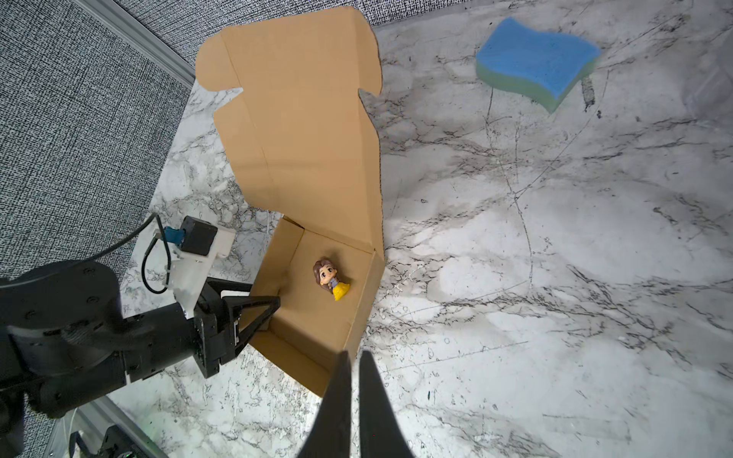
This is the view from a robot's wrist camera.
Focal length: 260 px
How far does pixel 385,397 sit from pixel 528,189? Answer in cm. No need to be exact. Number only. 29
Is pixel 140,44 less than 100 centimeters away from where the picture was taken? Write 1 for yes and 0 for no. 1
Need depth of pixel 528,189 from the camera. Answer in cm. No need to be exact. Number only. 28
